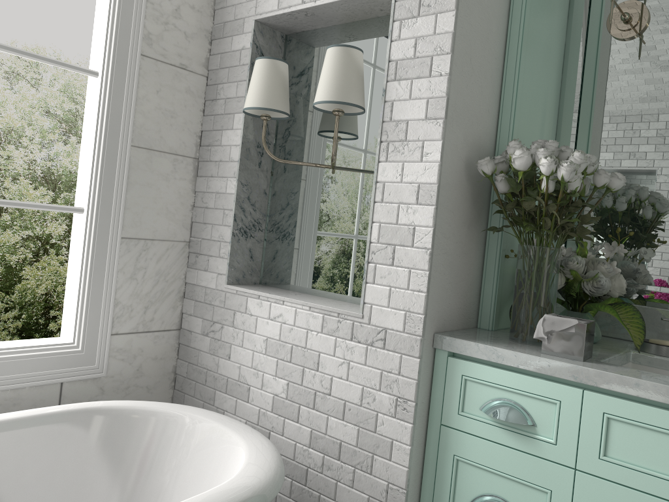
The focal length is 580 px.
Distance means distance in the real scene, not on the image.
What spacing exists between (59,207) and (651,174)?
2168mm

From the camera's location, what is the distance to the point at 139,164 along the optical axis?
2328mm

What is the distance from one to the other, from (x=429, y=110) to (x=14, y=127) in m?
6.37

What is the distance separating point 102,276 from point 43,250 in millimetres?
5489

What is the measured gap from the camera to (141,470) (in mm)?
1921

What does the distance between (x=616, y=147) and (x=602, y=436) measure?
3.80ft

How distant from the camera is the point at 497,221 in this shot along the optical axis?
2014 mm

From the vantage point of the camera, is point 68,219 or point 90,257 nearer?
point 90,257

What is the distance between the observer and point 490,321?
2.00 m

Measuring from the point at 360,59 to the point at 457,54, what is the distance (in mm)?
338

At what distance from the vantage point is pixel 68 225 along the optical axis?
7257mm

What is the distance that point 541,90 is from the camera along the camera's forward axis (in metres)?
2.18

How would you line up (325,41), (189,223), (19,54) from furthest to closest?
(189,223), (325,41), (19,54)

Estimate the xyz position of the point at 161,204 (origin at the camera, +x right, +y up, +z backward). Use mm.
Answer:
(-724, 91, -2417)

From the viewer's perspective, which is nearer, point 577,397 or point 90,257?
point 577,397

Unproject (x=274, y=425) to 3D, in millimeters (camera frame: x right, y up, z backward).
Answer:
(-220, -733, -2131)

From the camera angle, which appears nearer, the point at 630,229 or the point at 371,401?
the point at 371,401

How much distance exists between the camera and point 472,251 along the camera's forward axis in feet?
6.47

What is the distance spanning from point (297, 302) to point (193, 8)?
1.34m

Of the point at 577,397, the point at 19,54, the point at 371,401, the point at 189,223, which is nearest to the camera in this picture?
the point at 577,397

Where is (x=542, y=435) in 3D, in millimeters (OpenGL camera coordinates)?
(572, -574, -1591)

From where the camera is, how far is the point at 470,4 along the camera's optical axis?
1.84m

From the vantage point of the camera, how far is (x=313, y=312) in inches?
80.8
